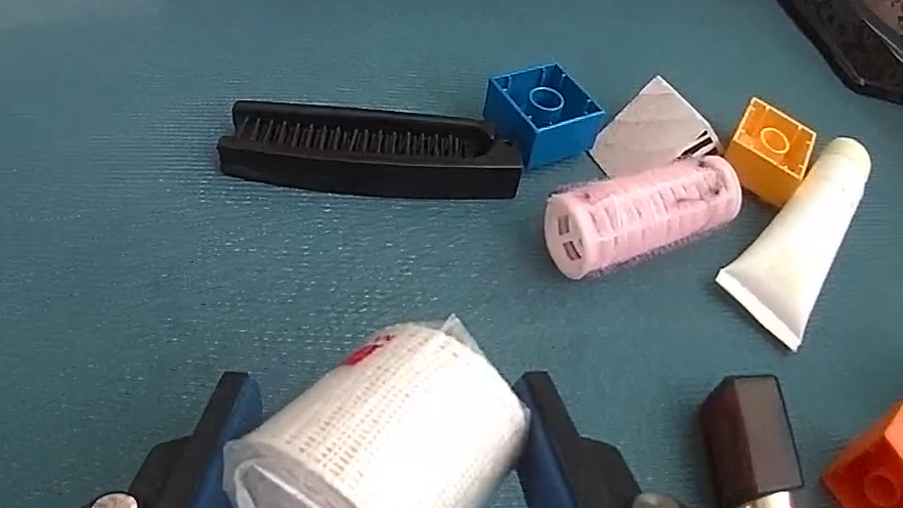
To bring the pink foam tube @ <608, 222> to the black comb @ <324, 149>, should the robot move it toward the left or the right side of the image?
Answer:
left
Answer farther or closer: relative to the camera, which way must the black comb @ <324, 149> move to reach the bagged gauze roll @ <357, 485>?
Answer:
closer
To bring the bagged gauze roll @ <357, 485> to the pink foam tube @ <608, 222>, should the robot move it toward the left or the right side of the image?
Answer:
right
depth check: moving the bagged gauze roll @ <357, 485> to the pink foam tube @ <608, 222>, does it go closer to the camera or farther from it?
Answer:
farther
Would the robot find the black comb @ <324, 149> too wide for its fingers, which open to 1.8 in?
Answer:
No.
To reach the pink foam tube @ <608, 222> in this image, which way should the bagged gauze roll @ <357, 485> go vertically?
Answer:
up
